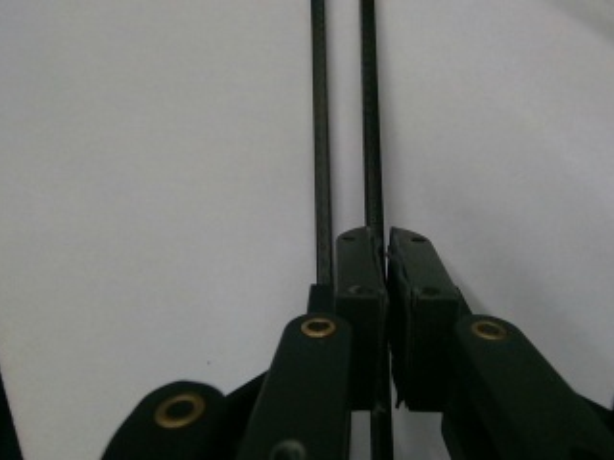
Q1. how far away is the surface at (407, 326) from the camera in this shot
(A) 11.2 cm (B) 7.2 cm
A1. B

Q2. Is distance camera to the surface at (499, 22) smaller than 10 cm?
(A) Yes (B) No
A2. B

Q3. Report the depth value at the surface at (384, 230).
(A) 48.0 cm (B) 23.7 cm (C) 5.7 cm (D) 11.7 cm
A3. D

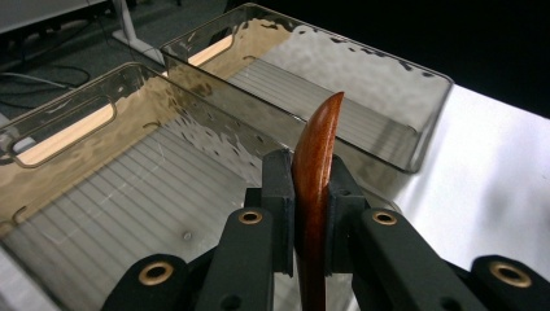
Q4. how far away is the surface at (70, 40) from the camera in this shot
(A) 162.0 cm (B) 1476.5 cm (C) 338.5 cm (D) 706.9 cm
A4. A

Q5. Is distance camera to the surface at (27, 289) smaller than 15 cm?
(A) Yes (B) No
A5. B

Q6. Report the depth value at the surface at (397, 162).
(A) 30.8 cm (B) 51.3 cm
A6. A

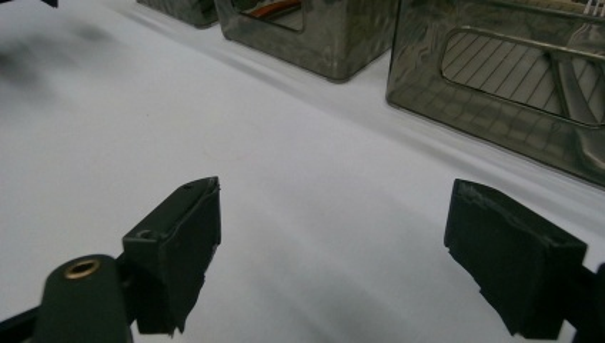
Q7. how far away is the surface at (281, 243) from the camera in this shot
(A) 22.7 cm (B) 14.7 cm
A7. B

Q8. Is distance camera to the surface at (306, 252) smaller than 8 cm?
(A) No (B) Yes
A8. A

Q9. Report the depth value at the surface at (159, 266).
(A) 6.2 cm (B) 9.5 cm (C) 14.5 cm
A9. A

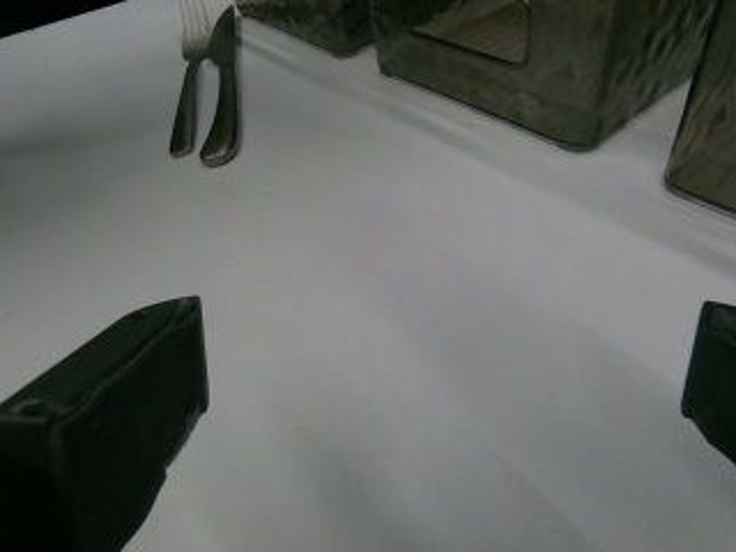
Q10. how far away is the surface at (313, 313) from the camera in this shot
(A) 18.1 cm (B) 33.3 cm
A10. A

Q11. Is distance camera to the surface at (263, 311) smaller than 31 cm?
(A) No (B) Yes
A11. B

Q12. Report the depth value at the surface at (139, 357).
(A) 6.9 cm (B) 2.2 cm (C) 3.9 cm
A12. A

